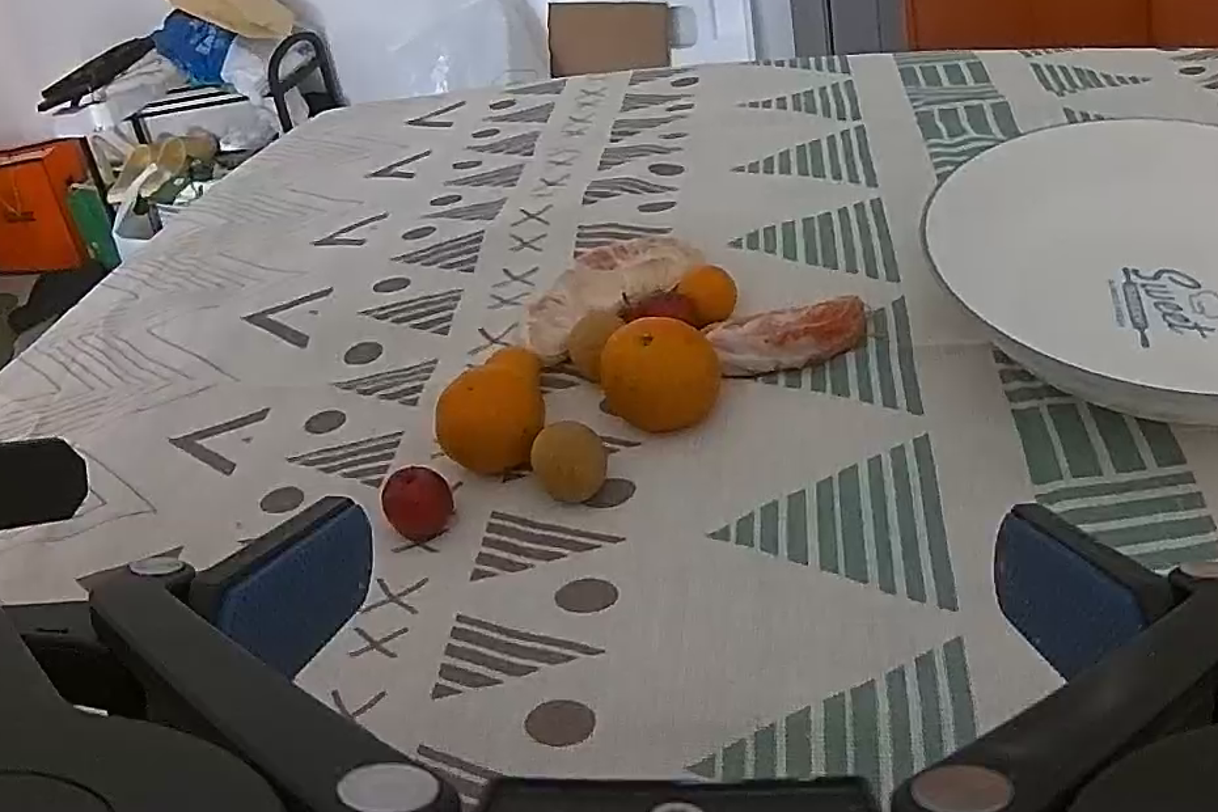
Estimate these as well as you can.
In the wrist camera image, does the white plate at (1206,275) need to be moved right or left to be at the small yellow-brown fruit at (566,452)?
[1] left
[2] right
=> [1] left
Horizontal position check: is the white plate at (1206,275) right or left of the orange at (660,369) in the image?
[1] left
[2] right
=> [2] right
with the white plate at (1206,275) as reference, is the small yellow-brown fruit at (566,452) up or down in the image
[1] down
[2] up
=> [1] down
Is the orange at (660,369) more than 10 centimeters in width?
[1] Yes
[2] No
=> [2] No
